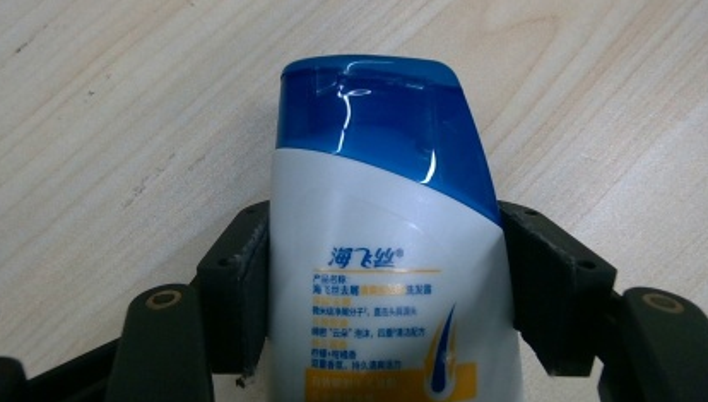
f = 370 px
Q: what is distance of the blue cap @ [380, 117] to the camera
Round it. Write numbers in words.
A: seven centimetres
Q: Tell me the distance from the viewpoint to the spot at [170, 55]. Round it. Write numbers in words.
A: eleven centimetres
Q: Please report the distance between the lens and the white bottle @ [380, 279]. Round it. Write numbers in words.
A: seven centimetres
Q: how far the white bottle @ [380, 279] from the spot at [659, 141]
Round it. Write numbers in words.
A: ten centimetres
